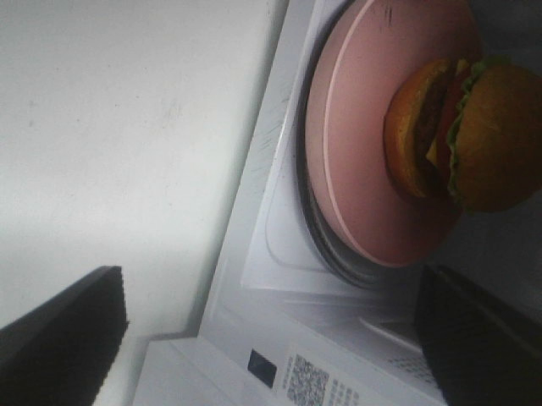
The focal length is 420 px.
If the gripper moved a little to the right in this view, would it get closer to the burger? Yes
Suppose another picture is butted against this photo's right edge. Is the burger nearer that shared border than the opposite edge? Yes
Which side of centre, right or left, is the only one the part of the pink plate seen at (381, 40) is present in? Right
